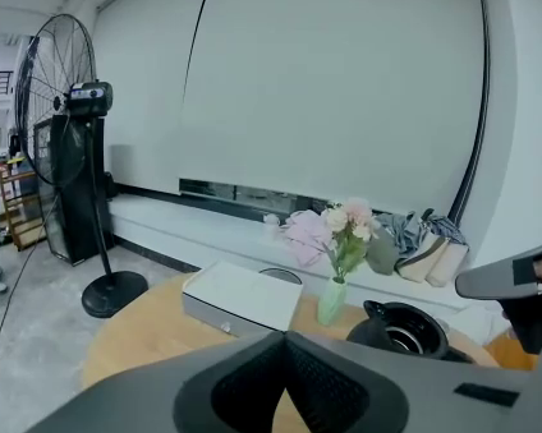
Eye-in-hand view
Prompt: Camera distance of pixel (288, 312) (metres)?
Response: Looks like 0.347 metres.

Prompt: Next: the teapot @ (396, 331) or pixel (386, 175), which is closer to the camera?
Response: The teapot @ (396, 331) is closer to the camera.

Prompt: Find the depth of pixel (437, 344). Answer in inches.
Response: 6.1 inches.

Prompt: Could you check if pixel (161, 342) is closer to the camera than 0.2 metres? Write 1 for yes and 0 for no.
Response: 0

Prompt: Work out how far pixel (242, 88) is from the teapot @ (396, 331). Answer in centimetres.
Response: About 125.3 centimetres, straight-line.

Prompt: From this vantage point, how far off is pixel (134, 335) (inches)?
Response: Maybe 12.9 inches.

